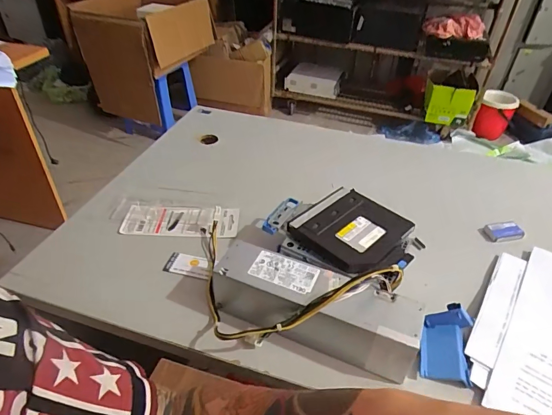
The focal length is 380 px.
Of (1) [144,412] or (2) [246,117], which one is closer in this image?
(1) [144,412]

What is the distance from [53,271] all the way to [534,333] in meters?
0.638

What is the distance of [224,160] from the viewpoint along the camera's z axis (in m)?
0.891

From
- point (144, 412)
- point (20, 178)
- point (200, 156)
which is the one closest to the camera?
point (144, 412)

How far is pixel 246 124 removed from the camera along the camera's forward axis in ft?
3.278

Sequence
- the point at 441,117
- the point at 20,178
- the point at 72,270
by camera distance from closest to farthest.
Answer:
1. the point at 72,270
2. the point at 20,178
3. the point at 441,117

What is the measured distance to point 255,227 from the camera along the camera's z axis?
2.065ft

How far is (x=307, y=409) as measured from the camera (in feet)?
0.824

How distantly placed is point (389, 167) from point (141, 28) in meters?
2.163

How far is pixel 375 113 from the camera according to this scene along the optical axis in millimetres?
2682

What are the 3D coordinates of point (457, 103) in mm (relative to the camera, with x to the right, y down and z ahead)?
(1081, -622, 2275)

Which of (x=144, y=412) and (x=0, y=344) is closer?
(x=0, y=344)

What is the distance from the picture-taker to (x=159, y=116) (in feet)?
8.764

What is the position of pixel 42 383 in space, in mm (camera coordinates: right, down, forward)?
(-158, 119, 258)

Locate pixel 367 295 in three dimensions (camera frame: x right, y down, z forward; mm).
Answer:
(106, 102, 445)

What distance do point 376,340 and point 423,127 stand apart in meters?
2.415

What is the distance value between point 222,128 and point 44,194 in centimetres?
137.5

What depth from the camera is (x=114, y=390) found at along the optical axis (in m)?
0.292

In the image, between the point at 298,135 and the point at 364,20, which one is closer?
the point at 298,135

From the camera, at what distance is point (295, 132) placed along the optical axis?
35.05 inches

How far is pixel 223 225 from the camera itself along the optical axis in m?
0.642

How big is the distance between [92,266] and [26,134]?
154.4 centimetres

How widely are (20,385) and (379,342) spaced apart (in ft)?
1.037
